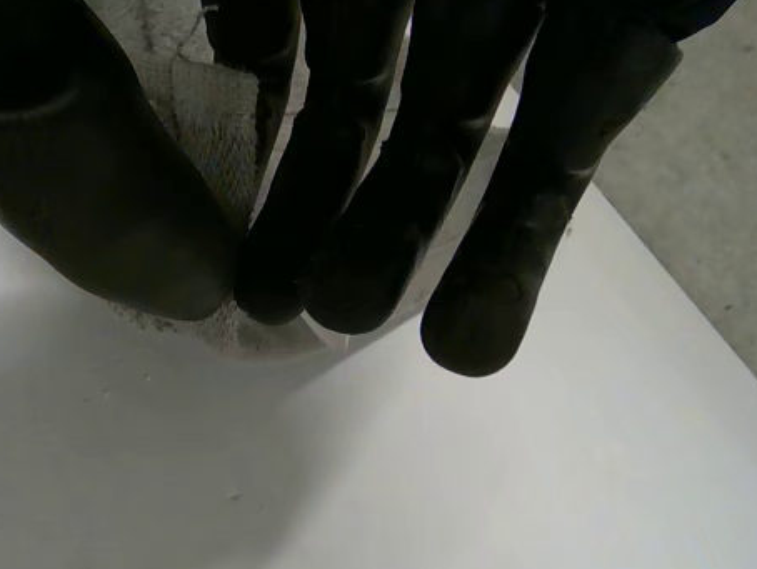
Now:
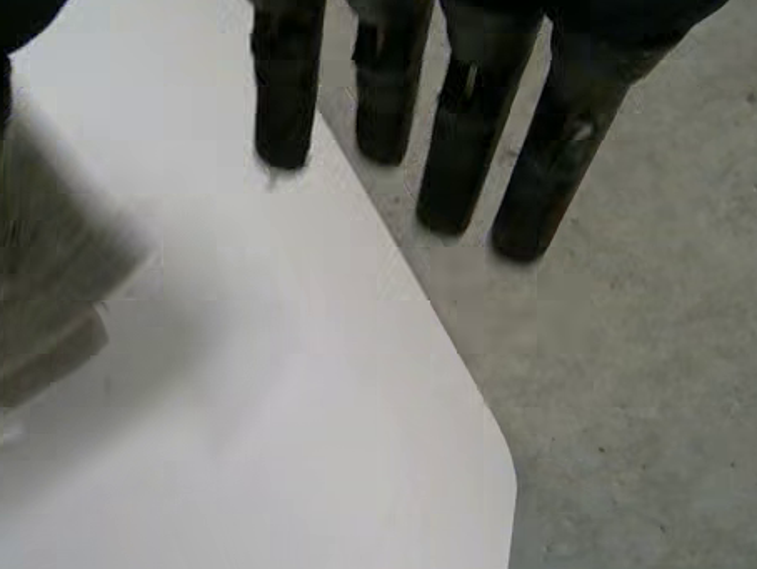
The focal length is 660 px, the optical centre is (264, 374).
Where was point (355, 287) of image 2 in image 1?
[716, 388]
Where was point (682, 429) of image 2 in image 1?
out of view
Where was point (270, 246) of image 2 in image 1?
[649, 355]
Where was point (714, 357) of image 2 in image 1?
out of view
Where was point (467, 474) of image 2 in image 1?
out of view
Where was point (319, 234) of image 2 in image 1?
[676, 343]
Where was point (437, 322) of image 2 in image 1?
out of view
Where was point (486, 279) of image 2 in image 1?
out of view
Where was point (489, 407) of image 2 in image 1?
out of view
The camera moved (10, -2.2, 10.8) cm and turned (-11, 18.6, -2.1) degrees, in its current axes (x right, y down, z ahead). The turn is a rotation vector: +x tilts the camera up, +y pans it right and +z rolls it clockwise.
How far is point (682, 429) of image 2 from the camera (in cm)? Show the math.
In image 1: out of view, so can't triangulate
Estimated depth: about 52.3 cm
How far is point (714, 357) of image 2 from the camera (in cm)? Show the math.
In image 1: out of view, so can't triangulate
Estimated depth: about 49.2 cm
